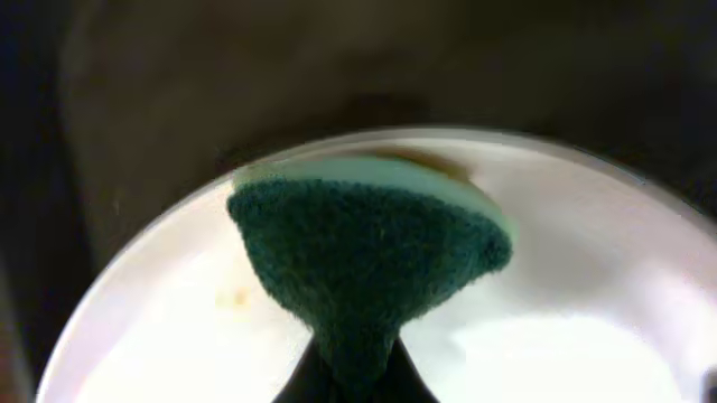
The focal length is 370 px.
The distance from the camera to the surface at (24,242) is 101 mm.
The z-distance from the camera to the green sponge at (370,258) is 67 mm.
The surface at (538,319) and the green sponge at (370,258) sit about 57 mm from each other.
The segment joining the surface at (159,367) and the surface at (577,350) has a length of 114 mm.
